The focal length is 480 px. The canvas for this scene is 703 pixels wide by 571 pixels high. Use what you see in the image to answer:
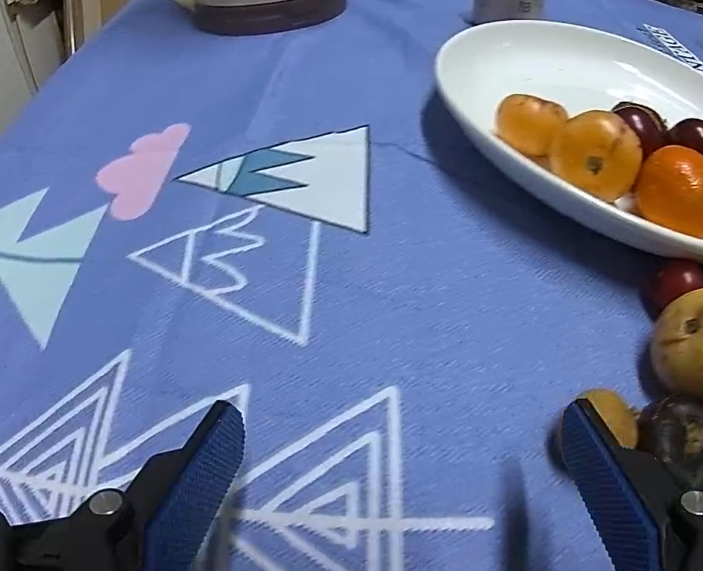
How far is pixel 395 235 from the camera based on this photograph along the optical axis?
0.211 meters

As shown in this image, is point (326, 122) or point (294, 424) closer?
point (294, 424)

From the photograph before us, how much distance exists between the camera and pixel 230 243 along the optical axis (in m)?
0.211

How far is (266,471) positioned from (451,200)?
0.151m

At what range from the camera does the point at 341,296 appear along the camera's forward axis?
191 millimetres

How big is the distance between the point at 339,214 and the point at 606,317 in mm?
129

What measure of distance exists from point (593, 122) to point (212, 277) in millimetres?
182

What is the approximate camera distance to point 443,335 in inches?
6.98

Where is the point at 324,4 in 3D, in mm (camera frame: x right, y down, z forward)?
(-31, -262, 389)

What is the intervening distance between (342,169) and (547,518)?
0.623 feet

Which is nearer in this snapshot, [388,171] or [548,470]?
[548,470]

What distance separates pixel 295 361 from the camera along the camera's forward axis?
0.565 ft

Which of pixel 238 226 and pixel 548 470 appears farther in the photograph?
pixel 238 226

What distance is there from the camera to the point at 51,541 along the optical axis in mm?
68

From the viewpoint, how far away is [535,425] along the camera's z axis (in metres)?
0.152

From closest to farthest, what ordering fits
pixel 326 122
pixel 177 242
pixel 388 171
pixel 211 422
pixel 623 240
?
pixel 211 422
pixel 623 240
pixel 177 242
pixel 388 171
pixel 326 122

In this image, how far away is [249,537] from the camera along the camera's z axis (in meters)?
0.131

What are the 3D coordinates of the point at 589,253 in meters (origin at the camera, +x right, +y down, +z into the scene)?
(0.111, -0.015, 0.202)

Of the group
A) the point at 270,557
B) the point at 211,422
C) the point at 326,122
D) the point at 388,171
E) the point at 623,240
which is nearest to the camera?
the point at 211,422

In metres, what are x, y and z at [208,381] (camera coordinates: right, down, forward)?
(-0.053, 0.035, 0.167)

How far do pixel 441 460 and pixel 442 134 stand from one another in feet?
0.618

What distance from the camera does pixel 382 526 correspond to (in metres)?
0.132

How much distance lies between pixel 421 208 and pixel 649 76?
254 millimetres
